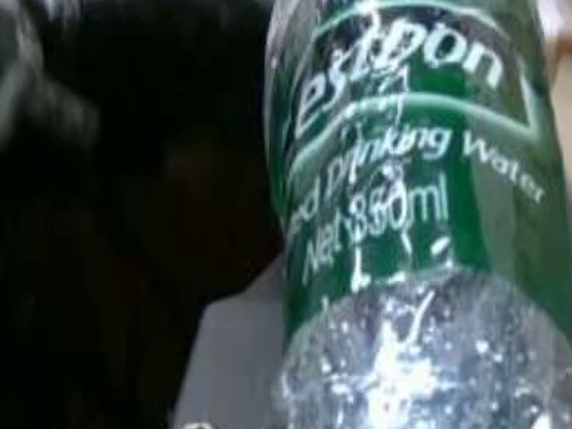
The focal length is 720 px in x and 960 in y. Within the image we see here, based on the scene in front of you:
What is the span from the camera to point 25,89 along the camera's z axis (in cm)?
23.0

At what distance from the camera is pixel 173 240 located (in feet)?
0.907

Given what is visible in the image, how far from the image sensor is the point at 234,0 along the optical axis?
24.3cm

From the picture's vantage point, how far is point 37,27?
0.232 m

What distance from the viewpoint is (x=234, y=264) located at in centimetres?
28.5

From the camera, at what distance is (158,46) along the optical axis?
246 millimetres

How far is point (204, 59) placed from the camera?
0.250 meters

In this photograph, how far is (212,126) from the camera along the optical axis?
0.261 metres

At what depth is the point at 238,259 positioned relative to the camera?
285 millimetres
